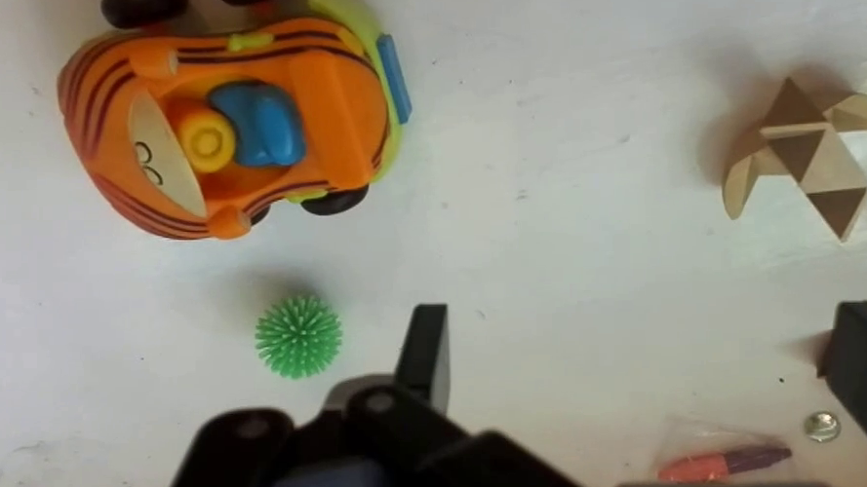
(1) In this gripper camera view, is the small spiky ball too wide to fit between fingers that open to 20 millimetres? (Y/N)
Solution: Y.
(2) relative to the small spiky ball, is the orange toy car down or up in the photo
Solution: Up.
